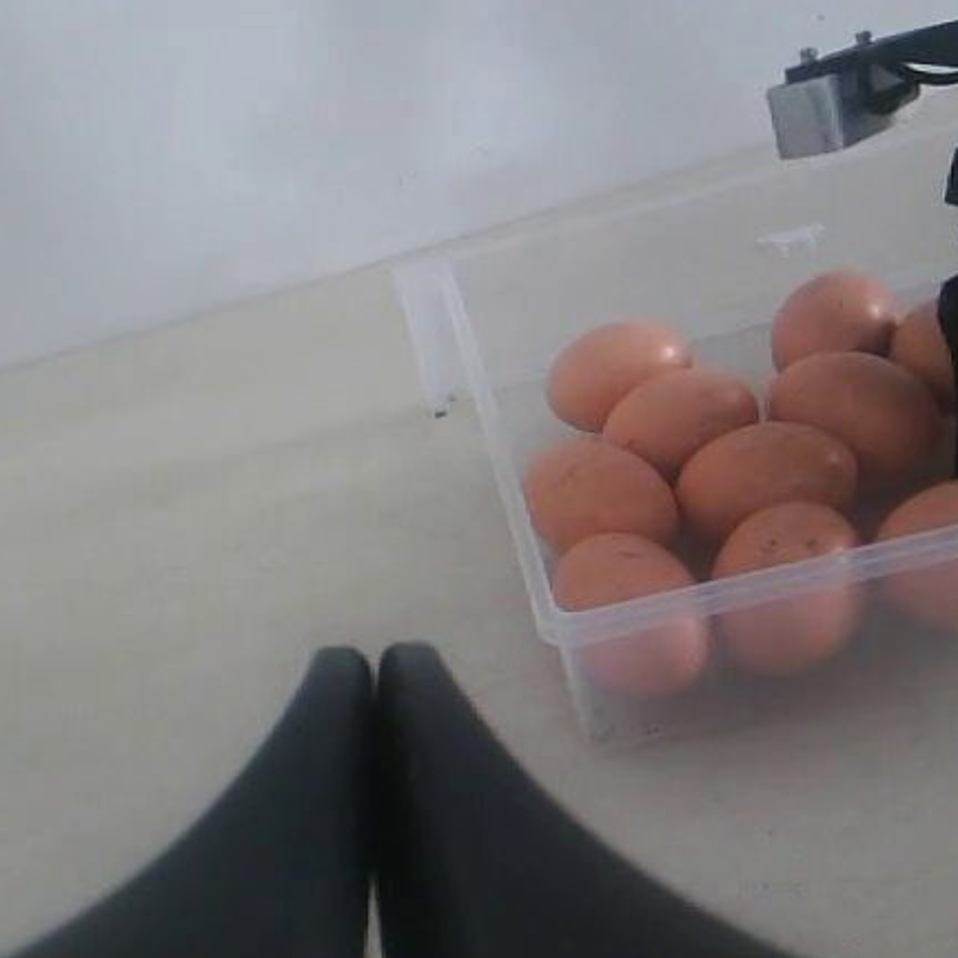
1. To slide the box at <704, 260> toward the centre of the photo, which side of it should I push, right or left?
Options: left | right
right
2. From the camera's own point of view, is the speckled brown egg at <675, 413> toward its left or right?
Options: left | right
right
